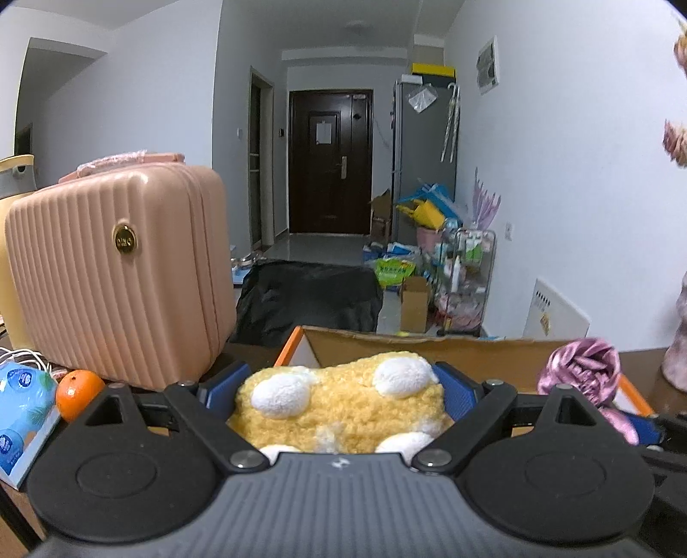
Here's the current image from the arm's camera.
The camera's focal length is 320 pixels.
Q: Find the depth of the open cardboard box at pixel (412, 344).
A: 0.32 metres
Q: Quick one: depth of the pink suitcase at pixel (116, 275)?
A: 0.24 metres
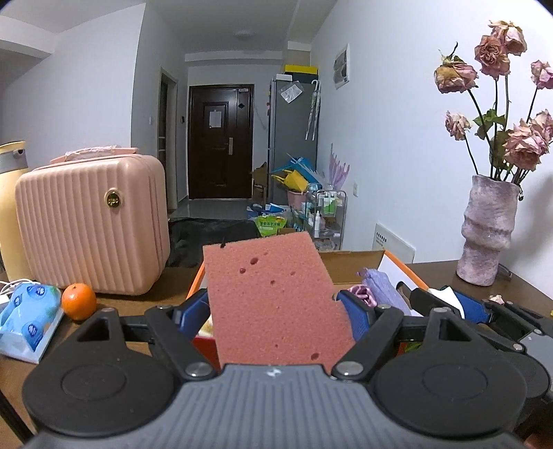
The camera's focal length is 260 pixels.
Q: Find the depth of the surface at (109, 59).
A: 1.86 metres
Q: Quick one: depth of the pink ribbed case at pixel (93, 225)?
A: 0.34 metres
